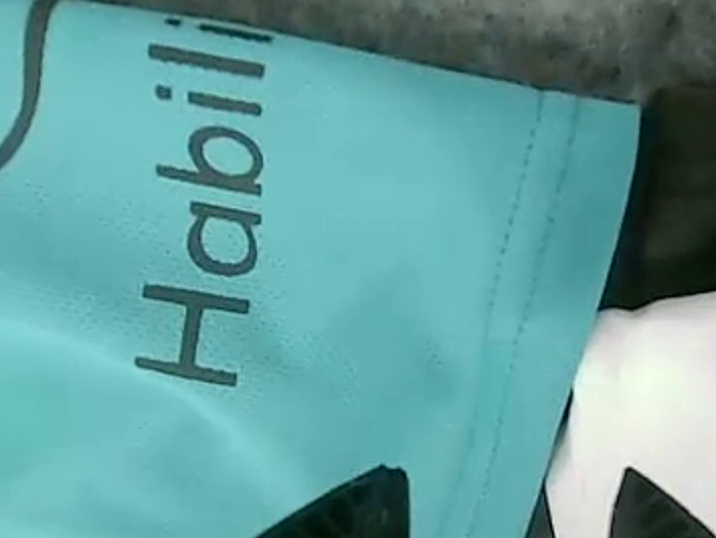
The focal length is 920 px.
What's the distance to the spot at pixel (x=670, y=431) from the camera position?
approximately 15.4 cm
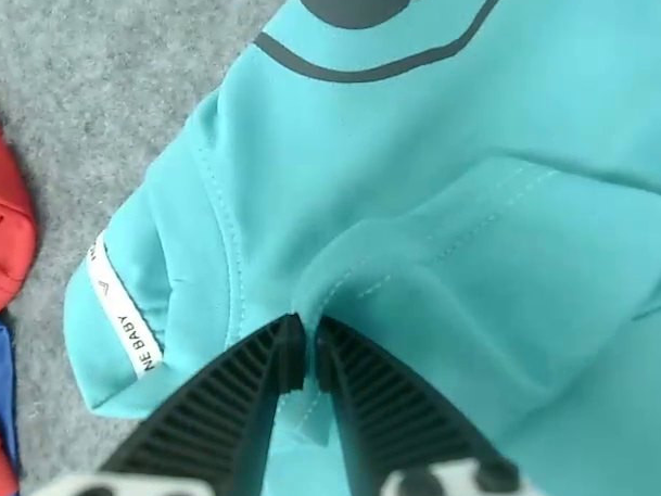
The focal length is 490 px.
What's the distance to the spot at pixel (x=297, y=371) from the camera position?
approximately 12.1 cm
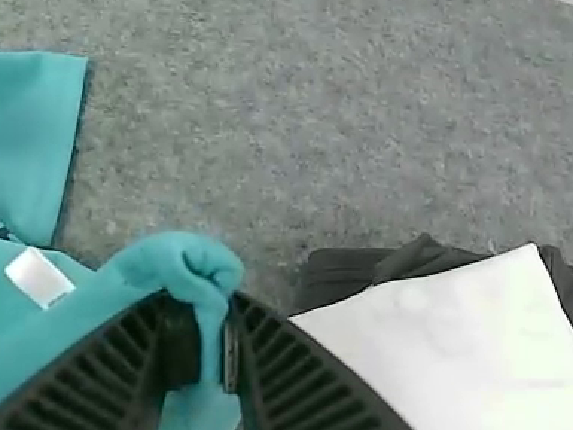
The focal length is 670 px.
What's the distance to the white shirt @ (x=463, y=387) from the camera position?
approximately 31.8 cm
